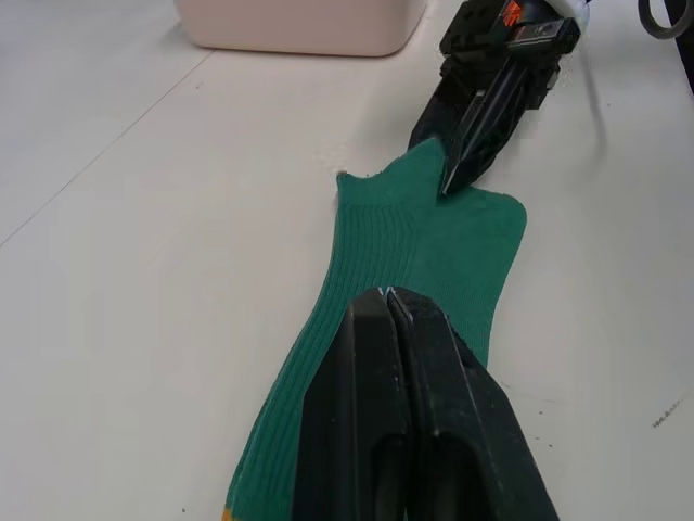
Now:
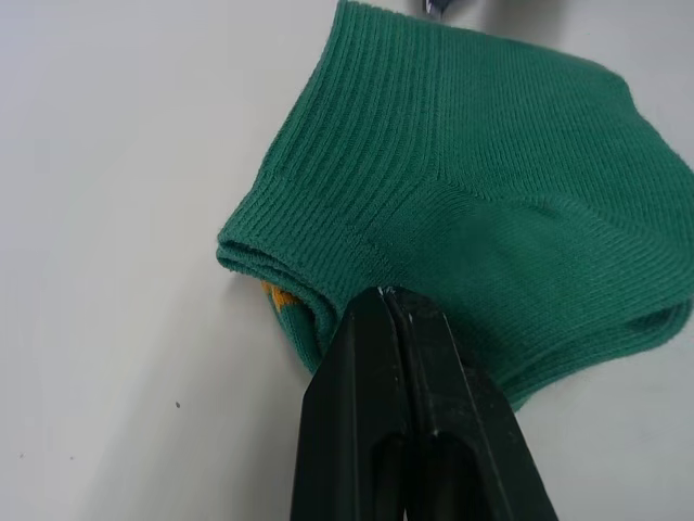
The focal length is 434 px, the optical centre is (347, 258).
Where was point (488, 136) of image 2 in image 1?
hidden
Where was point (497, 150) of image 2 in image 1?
hidden
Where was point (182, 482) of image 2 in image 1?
out of view
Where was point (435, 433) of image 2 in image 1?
on the gripper
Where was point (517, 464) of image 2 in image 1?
on the gripper
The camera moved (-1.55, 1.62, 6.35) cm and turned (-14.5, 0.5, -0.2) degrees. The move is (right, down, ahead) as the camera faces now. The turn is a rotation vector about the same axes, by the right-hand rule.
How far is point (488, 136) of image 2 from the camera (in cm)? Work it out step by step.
Same point in image 1: hidden, so can't triangulate
Depth by eye ≈ 11.3 cm
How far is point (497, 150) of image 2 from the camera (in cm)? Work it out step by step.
Same point in image 1: hidden, so can't triangulate
Depth by eye ≈ 11.1 cm
